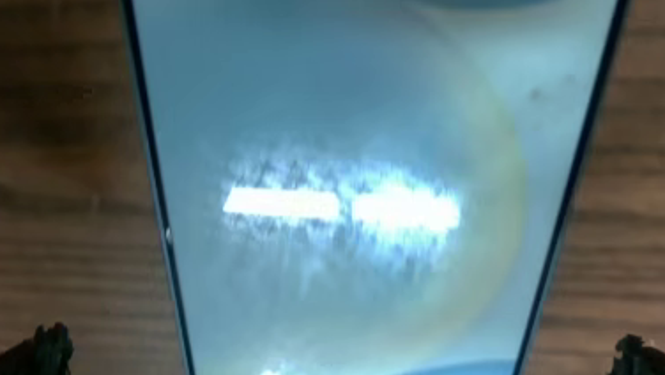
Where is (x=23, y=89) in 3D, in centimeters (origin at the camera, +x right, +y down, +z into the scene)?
(-5.4, -1.7, 10.0)

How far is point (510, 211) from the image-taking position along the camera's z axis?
10.5 centimetres

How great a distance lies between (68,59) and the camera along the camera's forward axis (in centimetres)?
9.7

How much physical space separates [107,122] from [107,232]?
2.6 centimetres

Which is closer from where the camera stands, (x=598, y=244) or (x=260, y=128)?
(x=260, y=128)

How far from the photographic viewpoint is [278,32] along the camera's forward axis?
0.281 feet

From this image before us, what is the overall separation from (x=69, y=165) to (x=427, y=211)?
2.65 inches

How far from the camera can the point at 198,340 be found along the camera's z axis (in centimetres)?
12.4

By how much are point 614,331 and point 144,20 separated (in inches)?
4.86

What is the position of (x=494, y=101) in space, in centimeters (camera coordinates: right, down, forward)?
(2.7, -1.4, 9.3)

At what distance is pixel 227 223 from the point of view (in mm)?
107

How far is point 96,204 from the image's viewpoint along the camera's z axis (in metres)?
0.114

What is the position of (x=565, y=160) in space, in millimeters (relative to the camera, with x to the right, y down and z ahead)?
(41, -5, 99)

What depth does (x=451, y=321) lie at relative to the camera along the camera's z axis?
12.1cm

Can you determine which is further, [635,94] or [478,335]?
[478,335]

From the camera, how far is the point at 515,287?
0.116 metres

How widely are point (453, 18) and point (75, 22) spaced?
0.200 ft

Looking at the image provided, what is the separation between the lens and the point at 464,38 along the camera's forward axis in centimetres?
8.7
